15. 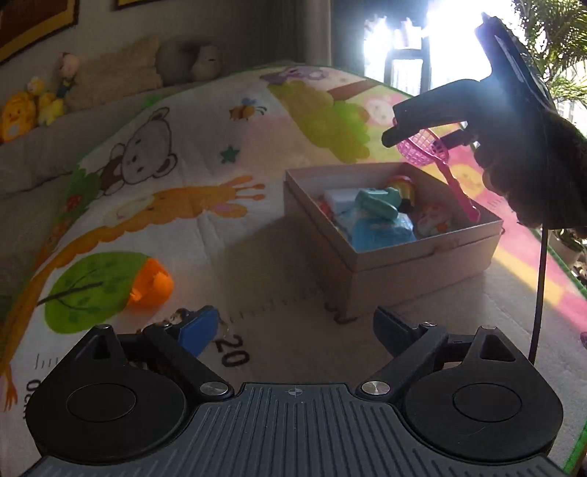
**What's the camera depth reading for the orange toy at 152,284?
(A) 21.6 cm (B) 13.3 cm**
(A) 21.6 cm

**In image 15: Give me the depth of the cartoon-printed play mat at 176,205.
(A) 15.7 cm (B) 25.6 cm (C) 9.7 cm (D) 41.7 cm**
(D) 41.7 cm

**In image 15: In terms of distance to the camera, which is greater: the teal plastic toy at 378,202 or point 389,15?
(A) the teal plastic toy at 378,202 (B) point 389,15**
(B) point 389,15

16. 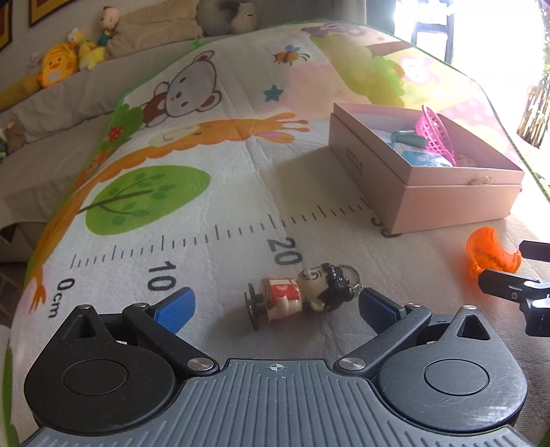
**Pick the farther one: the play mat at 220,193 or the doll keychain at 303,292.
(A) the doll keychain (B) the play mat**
(B) the play mat

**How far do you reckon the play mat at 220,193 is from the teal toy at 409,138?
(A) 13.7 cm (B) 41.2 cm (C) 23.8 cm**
(C) 23.8 cm

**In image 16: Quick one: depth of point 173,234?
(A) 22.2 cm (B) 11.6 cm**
(A) 22.2 cm

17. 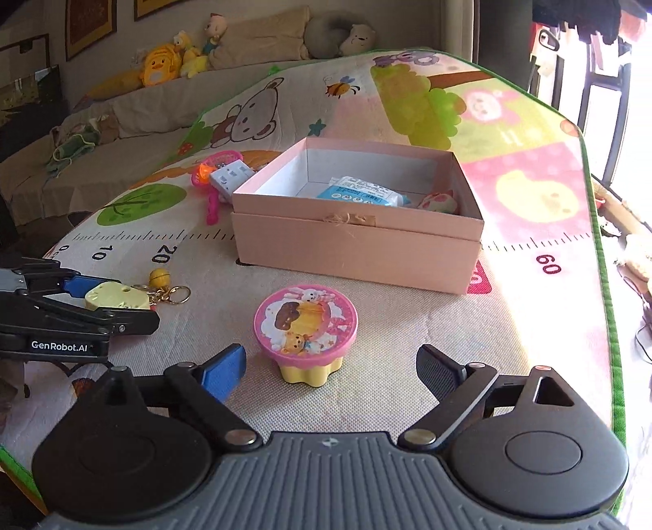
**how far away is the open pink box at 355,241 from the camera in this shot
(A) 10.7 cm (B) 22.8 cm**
(B) 22.8 cm

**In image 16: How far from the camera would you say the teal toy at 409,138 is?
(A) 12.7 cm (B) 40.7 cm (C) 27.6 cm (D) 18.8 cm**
(C) 27.6 cm

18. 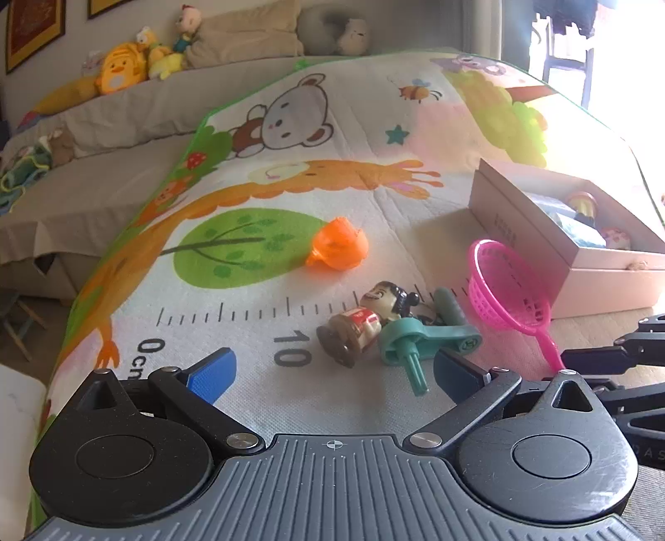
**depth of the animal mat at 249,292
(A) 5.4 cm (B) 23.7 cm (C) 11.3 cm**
(B) 23.7 cm

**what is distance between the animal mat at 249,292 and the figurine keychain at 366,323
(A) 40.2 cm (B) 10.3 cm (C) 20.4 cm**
(B) 10.3 cm

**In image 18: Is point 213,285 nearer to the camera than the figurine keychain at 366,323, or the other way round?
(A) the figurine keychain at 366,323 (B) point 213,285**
(A) the figurine keychain at 366,323

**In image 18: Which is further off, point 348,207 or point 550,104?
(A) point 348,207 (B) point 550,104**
(B) point 550,104

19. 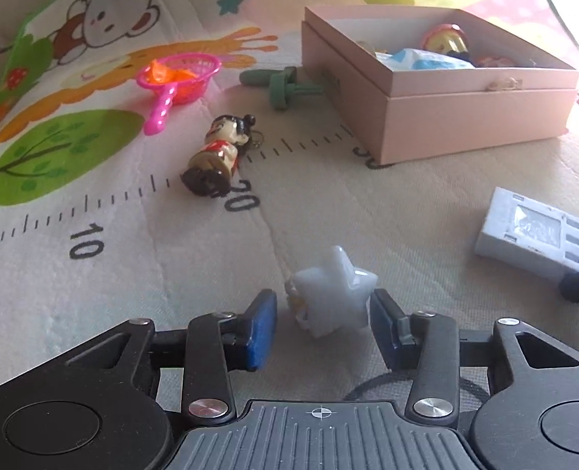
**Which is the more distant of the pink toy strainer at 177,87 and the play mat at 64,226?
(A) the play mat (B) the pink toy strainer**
(B) the pink toy strainer

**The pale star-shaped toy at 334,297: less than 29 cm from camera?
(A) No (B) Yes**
(B) Yes

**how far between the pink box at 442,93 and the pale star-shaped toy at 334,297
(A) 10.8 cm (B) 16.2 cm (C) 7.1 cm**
(B) 16.2 cm

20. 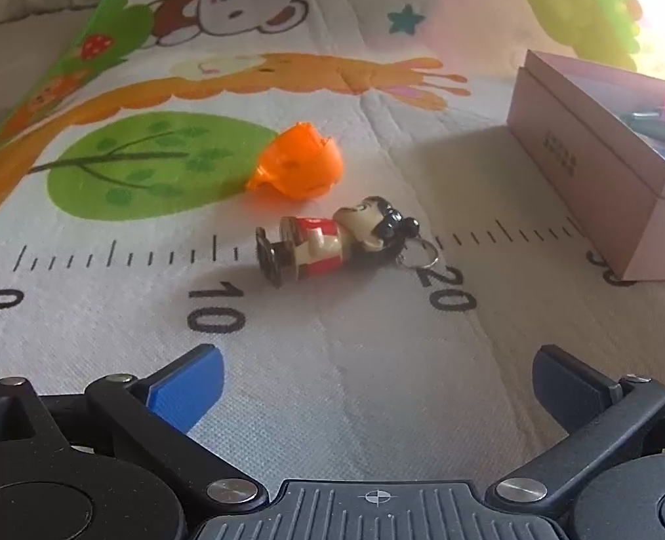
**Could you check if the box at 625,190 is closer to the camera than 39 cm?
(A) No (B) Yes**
(B) Yes

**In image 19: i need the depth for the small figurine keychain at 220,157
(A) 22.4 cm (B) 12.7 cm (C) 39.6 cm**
(A) 22.4 cm

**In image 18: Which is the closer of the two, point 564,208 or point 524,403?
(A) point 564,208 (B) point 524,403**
(B) point 524,403

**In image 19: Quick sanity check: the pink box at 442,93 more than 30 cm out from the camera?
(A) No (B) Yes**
(A) No

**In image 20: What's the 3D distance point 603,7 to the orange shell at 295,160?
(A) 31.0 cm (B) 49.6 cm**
(B) 49.6 cm

